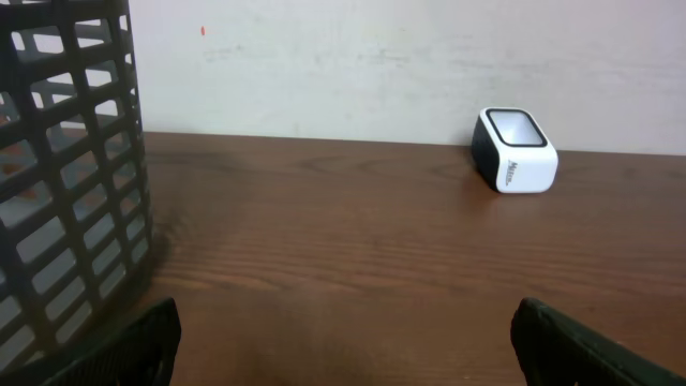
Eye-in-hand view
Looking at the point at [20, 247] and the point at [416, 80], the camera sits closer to the point at [20, 247].
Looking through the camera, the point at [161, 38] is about 54 cm away.
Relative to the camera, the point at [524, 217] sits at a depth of 45 cm.
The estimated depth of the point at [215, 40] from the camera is 54 cm.
